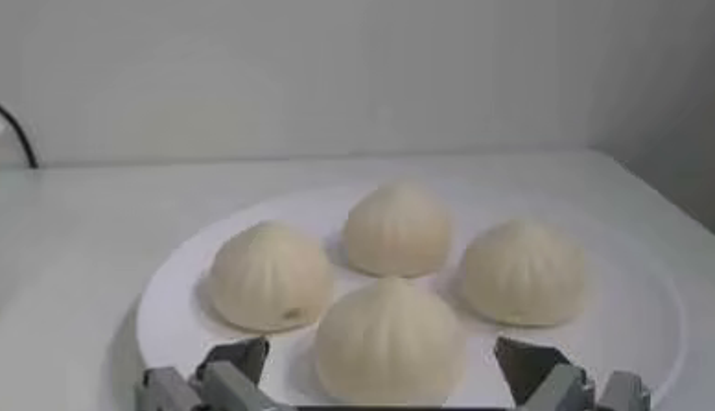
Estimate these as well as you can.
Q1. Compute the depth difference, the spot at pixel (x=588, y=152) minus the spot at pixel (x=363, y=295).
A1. About 35.3 cm

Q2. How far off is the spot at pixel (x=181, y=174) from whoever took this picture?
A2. About 62.7 cm

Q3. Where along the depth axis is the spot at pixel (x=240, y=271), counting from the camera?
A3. About 35.0 cm

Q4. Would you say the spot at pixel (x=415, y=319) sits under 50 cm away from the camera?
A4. Yep

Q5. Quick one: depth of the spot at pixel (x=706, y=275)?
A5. About 41.8 cm

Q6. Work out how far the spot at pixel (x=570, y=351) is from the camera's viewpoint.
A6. About 33.2 cm

